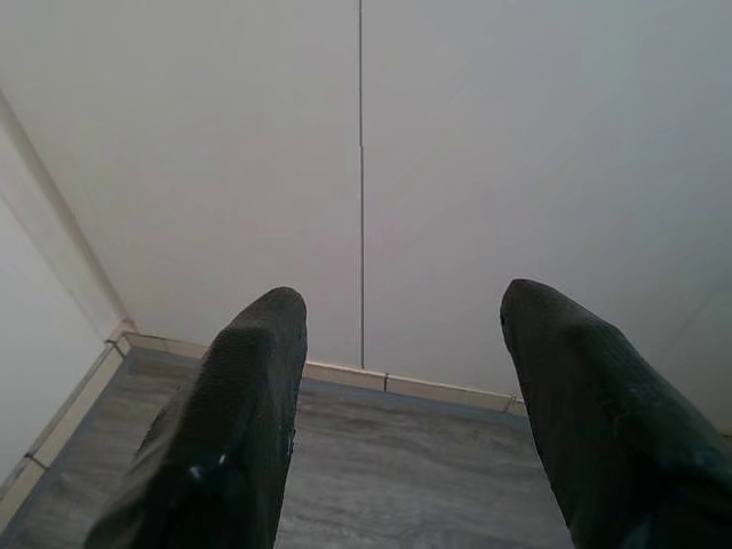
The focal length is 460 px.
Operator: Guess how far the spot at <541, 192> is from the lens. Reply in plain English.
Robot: Roughly 459mm.
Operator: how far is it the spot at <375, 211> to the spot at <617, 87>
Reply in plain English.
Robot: About 256mm apart.
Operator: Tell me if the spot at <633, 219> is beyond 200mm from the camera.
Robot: Yep.
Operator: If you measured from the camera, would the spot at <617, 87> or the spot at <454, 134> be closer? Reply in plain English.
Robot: The nearer one is the spot at <617, 87>.
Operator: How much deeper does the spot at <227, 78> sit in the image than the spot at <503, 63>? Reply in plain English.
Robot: The gap is 59mm.
